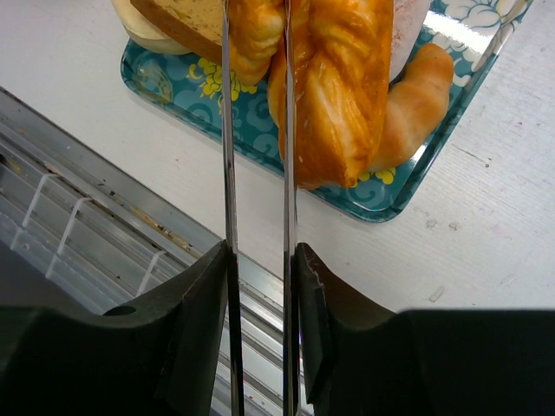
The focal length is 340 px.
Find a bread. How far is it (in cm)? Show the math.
Position in the image: (342, 52)
Opposite edges: (296, 94), (386, 94)
Size in pixels = 386 - 296 = 90 px
Actual size: about 4.4 cm
Depth = focal length * actual size / size in pixels = 340 * 4.4 / 90 = 16.6 cm
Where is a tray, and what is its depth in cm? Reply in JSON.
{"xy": [473, 29], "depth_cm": 23.2}
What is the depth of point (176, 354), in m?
0.065
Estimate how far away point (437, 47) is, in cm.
22.0
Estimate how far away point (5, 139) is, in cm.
35.8
